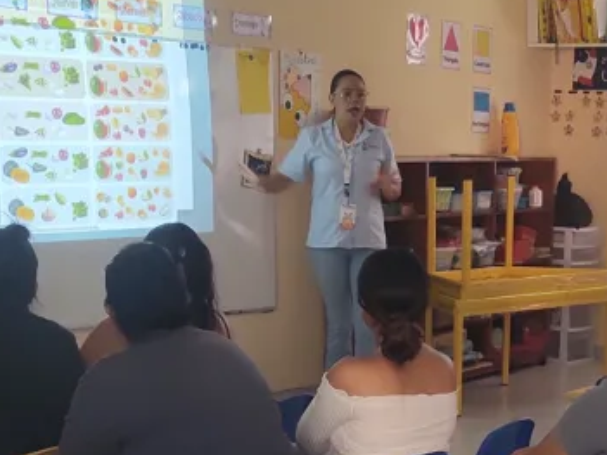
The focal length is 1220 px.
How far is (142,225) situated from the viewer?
5.46 metres

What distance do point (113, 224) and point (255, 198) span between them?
90cm

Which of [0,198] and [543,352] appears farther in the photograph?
[543,352]

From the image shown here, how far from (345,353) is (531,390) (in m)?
1.10

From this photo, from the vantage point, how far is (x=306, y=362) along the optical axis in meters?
6.34

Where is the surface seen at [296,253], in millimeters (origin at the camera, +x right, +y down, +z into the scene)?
(-29, 136, 6258)

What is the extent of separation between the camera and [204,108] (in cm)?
569

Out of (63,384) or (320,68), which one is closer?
(63,384)

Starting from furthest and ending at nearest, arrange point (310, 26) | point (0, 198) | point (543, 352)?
point (543, 352), point (310, 26), point (0, 198)

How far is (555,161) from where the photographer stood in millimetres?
7595

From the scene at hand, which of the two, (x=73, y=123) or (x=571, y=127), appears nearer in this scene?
(x=73, y=123)

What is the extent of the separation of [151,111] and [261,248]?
973mm

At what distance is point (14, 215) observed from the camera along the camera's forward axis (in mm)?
4973

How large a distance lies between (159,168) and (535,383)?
255 cm

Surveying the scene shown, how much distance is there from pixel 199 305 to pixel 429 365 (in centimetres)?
66

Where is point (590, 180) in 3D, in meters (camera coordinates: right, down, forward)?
(1.86, -0.30, 7.82)

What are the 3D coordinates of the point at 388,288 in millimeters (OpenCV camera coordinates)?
(202, 144, 2878)

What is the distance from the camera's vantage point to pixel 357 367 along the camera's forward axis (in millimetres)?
2924

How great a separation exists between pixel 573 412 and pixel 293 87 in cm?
385

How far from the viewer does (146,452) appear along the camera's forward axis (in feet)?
8.40

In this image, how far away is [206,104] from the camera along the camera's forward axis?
5.69 meters

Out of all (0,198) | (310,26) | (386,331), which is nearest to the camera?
(386,331)

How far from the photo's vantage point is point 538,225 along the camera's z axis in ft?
24.5
